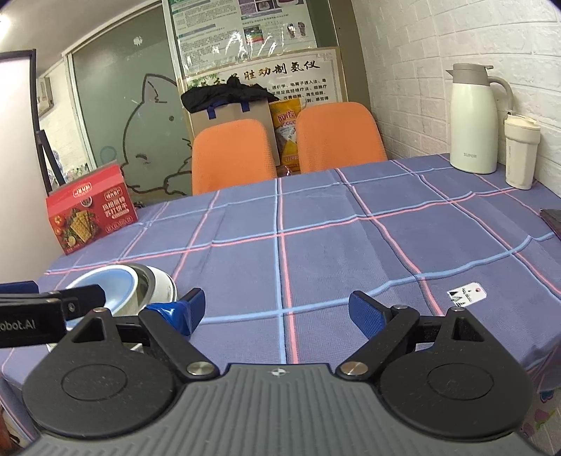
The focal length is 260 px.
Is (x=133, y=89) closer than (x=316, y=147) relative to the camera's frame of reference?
No

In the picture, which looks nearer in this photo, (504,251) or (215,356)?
(215,356)

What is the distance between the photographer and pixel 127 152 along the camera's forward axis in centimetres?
148.4

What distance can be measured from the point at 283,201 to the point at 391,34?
0.949 meters

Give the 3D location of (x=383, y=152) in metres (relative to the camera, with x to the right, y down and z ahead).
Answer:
(0.427, -0.319, 1.006)

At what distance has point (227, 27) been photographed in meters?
1.128

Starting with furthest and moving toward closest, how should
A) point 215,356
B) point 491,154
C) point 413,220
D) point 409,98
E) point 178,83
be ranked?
point 178,83 > point 409,98 > point 491,154 > point 413,220 > point 215,356

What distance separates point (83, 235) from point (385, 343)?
0.676 meters

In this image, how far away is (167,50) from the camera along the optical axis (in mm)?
1182

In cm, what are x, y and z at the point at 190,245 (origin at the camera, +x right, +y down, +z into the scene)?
(-15.2, 2.9, 42.2)

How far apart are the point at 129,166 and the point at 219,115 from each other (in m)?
0.806

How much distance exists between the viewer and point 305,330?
0.750 feet

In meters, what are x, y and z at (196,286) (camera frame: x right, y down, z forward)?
(-0.108, 0.073, 0.318)

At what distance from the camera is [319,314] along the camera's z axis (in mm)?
244

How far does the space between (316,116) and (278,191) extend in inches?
23.52

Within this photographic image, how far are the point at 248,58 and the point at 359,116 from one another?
0.737 meters

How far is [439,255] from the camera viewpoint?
0.907 feet

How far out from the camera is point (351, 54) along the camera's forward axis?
120.0 cm

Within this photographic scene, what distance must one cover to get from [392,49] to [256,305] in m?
1.153

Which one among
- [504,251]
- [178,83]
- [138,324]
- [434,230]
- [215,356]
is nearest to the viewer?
[138,324]

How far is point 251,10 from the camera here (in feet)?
3.544

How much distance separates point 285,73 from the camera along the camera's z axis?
1272mm

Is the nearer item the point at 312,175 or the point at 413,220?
the point at 413,220
